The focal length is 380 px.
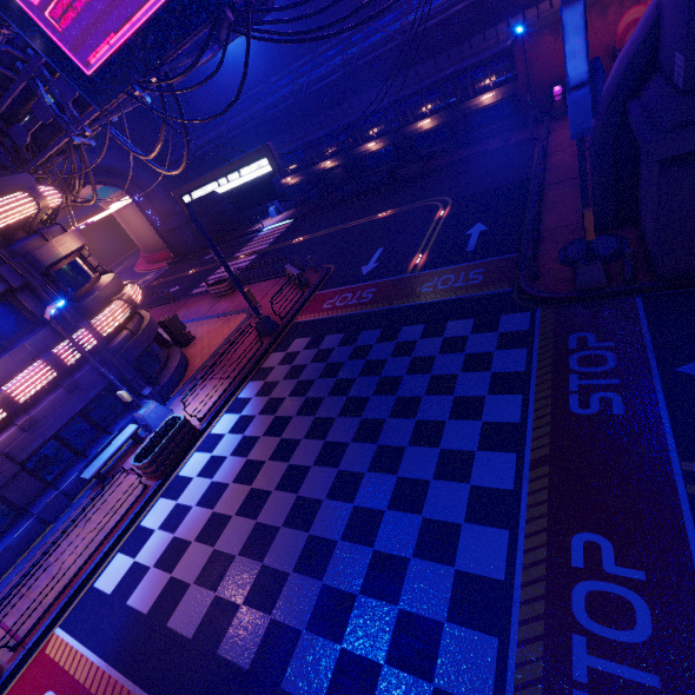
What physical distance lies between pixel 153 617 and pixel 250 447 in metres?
5.03

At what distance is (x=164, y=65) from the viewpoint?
46.3 feet

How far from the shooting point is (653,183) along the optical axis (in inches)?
385

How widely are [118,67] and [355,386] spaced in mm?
13820

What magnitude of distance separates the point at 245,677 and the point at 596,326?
11789 mm

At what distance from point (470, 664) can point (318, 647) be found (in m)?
2.87

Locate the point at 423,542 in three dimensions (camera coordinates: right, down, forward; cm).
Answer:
(161, 411, 783)

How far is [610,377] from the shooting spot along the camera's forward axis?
8942 millimetres

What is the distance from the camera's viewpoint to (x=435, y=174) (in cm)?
2924

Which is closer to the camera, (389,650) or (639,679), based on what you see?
(639,679)

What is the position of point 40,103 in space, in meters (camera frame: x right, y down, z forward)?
(-12.72, -10.15, 16.22)

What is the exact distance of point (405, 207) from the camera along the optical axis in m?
25.9

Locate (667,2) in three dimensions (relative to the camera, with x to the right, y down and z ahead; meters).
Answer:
(7.68, -8.26, 8.95)

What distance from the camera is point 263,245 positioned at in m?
35.0

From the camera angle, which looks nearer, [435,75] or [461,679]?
[461,679]

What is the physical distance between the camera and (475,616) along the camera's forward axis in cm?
645

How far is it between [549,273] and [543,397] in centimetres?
559

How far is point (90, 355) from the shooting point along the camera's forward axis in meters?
14.5

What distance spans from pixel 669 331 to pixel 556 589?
706 centimetres

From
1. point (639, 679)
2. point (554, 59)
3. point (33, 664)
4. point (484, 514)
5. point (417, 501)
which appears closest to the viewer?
point (639, 679)

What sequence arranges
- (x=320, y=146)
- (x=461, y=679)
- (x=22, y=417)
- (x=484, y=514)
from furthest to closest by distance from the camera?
(x=320, y=146)
(x=22, y=417)
(x=484, y=514)
(x=461, y=679)

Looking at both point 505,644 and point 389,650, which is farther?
point 389,650

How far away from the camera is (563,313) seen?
1133 cm
